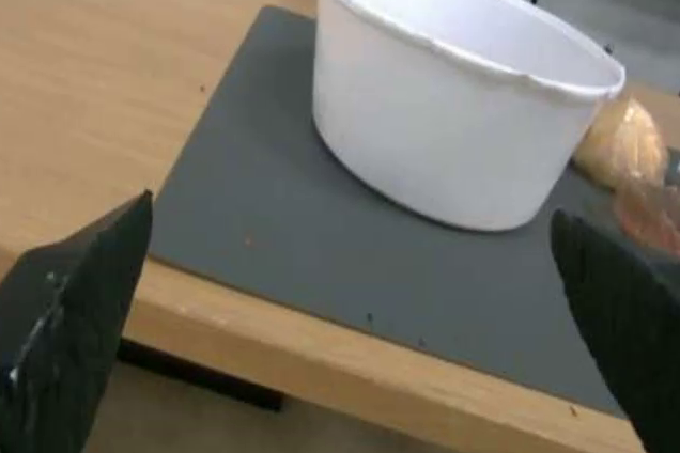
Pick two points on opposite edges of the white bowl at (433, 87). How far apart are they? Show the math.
Real size ≈ 18.5 cm
Edges: (316, 29), (568, 155)
Size in pixels = √((568 − 316)² + (155 − 29)²) = 282 px
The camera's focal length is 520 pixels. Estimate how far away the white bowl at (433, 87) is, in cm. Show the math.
Distance = focal length × real size ÷ size in pixels = 520 × 18.5 ÷ 282 = 34.1 cm
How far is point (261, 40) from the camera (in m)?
0.52
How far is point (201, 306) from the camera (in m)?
0.26
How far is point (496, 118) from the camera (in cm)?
31.7
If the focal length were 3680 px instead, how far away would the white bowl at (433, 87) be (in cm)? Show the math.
Distance = focal length × real size ÷ size in pixels = 3680 × 18.5 ÷ 282 = 241.4 cm
